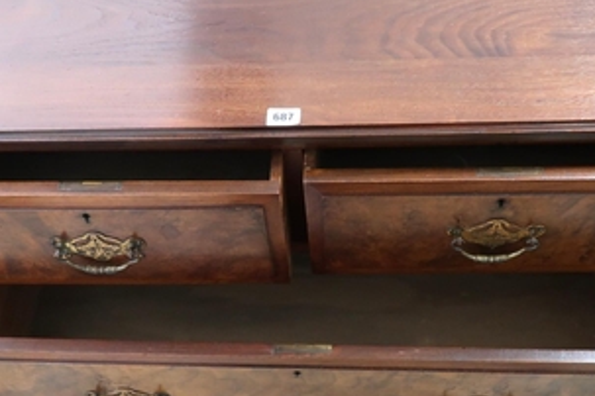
Quick question, how long is the ornate brass handle plate seen at [99, 253] (metres)?
approximately 0.10 m

